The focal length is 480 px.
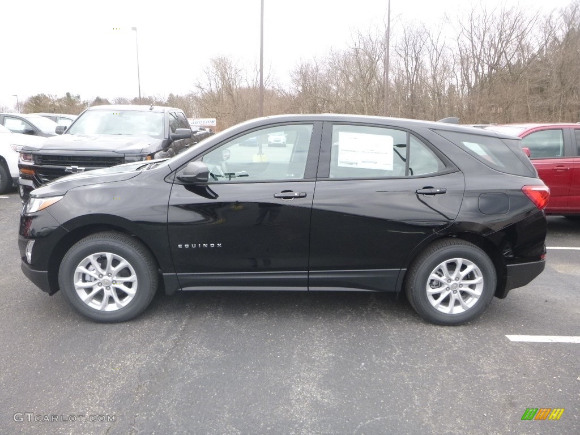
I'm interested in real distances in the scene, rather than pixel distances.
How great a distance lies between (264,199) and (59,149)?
4.39m

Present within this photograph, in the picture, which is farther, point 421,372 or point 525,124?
point 525,124

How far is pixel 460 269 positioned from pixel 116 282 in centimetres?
278

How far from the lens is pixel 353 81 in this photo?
100 ft

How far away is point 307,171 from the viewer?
3.86 meters

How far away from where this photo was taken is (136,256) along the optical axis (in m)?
3.80

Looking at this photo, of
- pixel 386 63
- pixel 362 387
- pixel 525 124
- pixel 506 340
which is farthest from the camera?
pixel 386 63

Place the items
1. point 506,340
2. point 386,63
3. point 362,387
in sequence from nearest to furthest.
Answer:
1. point 362,387
2. point 506,340
3. point 386,63

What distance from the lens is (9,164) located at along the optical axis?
9.78 meters

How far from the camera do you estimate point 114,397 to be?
9.64ft

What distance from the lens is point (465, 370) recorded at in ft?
10.8

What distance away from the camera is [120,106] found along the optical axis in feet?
28.9

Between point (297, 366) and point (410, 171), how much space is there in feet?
5.84

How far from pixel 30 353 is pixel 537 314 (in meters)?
4.15

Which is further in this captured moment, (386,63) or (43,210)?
(386,63)

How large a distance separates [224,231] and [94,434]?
66.0 inches

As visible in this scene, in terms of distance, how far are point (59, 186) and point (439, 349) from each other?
3271 mm

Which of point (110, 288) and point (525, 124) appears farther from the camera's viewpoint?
point (525, 124)

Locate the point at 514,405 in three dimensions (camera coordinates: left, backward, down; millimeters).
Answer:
(-1357, -2904, 1135)

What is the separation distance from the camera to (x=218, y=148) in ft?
12.9

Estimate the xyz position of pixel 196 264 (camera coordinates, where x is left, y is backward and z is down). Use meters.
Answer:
(0.75, -3.86, 0.37)

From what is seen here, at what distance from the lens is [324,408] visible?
2.86m

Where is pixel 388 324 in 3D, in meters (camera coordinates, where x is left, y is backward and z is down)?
(-0.82, -3.99, 0.89)
